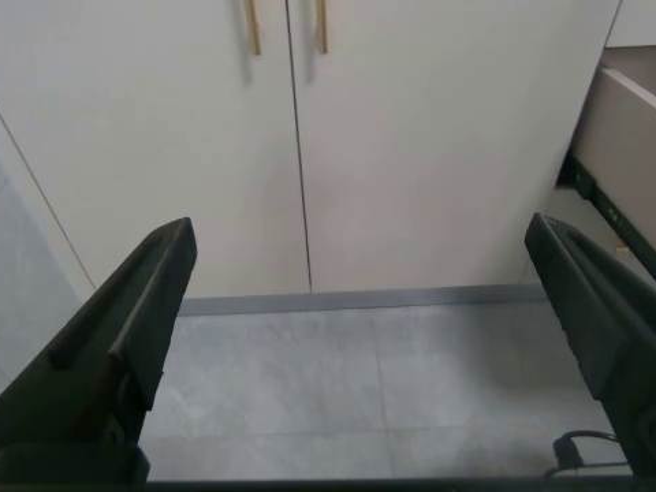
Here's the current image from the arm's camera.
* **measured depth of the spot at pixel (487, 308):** 92 centimeters.
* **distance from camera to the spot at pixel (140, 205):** 67 centimeters.
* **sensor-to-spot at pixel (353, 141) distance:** 63 centimeters.
